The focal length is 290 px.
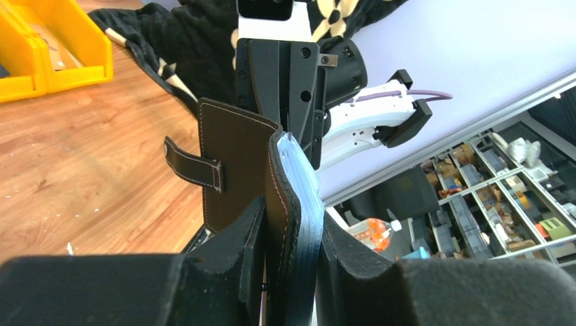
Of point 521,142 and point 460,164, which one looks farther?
point 460,164

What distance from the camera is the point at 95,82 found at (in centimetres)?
49.0

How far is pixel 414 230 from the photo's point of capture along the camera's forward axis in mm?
4930

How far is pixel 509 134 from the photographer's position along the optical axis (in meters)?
4.887

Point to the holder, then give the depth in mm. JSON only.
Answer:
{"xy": [238, 156], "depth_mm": 189}

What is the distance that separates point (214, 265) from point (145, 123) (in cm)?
58.1

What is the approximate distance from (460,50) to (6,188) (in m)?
0.901

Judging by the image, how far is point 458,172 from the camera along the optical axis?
5135 mm

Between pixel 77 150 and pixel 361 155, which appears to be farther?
pixel 361 155

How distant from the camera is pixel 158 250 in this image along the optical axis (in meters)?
0.466

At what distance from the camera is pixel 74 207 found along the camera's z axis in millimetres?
399

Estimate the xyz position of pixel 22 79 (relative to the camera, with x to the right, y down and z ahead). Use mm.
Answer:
(-357, -113, 381)

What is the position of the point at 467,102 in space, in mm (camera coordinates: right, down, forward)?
(464, -168, 773)

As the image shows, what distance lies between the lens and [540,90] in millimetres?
712

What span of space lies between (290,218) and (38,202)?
16.82 inches

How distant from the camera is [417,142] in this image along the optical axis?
2.798 feet

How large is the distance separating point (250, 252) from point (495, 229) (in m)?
5.152

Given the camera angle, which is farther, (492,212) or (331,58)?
(492,212)
